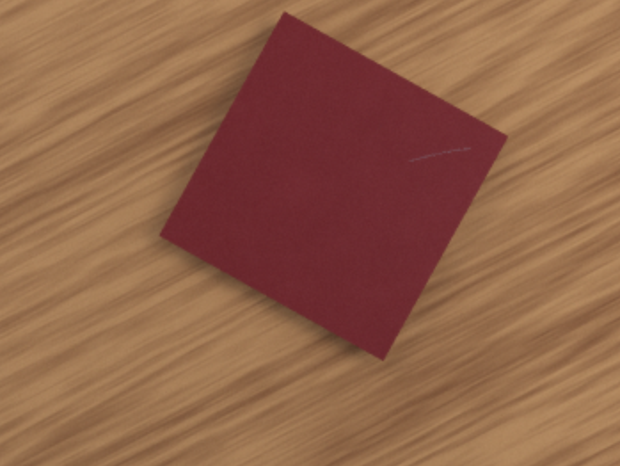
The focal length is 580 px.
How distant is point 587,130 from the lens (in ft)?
0.529

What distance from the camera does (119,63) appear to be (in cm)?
15.7

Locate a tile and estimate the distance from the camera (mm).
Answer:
(333, 185), 151 mm

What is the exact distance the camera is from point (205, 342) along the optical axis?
0.154 meters

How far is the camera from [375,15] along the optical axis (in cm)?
16.0

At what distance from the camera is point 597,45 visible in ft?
0.533
